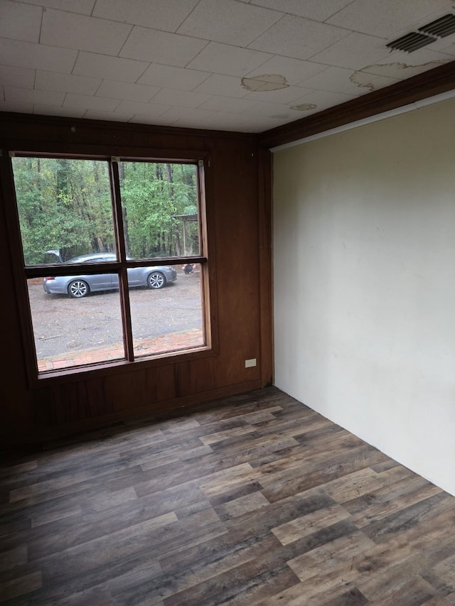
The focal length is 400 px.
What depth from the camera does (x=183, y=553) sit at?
83.4 inches

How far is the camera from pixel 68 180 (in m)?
3.14

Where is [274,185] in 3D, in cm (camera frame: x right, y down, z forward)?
(46, -113, 382)

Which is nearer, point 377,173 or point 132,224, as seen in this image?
point 377,173

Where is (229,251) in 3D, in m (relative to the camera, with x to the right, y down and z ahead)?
(0.02, -0.50, 3.81)

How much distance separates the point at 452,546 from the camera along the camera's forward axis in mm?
2098

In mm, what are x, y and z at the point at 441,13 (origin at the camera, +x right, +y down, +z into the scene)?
(850, -1151, 1573)

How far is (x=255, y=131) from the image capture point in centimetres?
359

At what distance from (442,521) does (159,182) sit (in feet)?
10.5

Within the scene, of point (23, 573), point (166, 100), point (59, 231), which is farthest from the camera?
point (59, 231)

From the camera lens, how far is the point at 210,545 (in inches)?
85.0

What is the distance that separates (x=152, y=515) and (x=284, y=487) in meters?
0.86

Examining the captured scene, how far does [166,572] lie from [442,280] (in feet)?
7.40

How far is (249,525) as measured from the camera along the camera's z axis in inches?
90.5

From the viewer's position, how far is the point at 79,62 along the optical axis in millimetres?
1972

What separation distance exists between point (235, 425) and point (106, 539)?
145cm

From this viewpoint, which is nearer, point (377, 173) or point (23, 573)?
point (23, 573)

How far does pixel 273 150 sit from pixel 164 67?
6.18ft

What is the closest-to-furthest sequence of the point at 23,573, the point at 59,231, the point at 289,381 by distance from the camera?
1. the point at 23,573
2. the point at 59,231
3. the point at 289,381

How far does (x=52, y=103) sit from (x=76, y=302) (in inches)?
58.1

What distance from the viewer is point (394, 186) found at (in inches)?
105

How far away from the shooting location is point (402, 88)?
2400 mm

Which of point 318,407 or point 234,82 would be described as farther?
point 318,407
